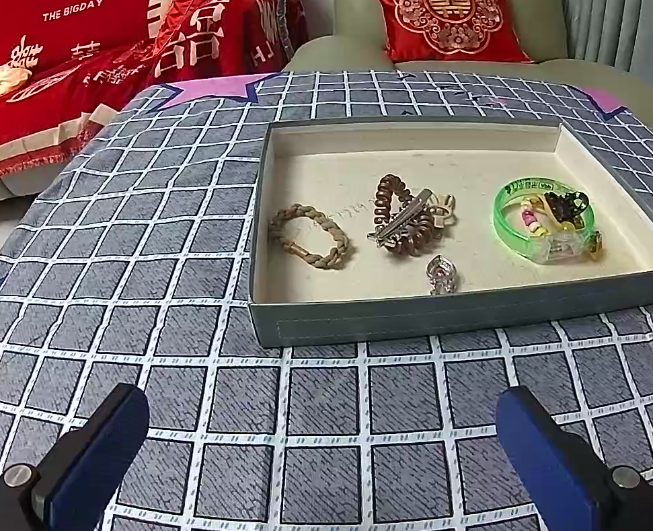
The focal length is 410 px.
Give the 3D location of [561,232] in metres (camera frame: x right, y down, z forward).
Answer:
(0.154, -0.022, 0.240)

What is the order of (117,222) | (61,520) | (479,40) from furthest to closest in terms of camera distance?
(479,40) > (117,222) > (61,520)

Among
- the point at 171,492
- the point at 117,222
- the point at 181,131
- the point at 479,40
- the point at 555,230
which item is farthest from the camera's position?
the point at 479,40

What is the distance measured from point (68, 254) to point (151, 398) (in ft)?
0.525

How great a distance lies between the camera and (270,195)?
11.98 inches

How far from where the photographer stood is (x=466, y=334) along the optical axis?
0.705 feet

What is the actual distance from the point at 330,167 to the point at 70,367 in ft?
0.821

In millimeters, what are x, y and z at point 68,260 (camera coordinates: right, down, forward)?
(-198, -4, 274)

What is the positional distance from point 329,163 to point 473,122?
0.460 feet

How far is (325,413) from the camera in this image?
0.188 meters

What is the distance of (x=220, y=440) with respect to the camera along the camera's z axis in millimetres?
178

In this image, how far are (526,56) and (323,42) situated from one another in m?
0.585

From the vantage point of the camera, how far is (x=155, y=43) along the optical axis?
3.391 ft

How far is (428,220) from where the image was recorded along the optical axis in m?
0.264

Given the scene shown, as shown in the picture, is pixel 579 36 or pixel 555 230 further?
pixel 579 36

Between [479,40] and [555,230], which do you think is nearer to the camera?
[555,230]

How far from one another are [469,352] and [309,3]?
1630 millimetres

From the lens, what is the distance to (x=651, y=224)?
0.241 meters

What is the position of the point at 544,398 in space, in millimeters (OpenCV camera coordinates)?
(112, 68, 184)

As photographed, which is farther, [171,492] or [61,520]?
[171,492]

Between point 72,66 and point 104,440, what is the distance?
1.538 meters

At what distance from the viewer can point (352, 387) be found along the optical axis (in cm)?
19.7

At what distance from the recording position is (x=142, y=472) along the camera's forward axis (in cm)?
16.3
